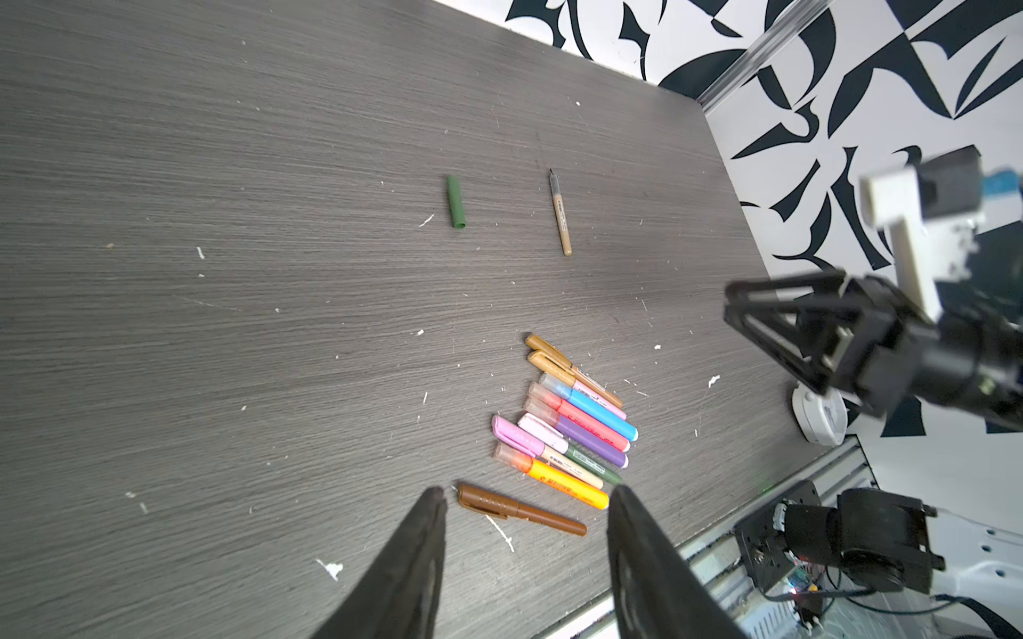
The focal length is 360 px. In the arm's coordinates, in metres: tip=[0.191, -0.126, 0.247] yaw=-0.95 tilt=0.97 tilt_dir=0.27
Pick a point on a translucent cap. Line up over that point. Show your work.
Translucent cap: pixel (506, 453)
Where the gripper would land: (385, 489)
Gap right in the picture ≈ 0.102 m
Gap up in the picture ≈ 0.028 m
Picture right, in the arm's axes = (cos(yaw), sin(yaw)) = (cos(-0.95), sin(-0.95)) = (0.582, -0.813)
Picture up, in the arm's axes = (-sin(yaw), cos(yaw)) = (0.813, 0.582)
Move = gap right × picture right + gap up × picture up = 0.102 × (0.582, -0.813) + 0.028 × (0.813, 0.582) = (0.082, -0.067) m
Target = tip + move = (0.191, -0.126) + (0.082, -0.067) = (0.273, -0.193) m
Distance to move = √(0.082² + (-0.067)²) = 0.106 m
Lined up already (within 0.02 m)? 0.106 ≥ 0.02, so no
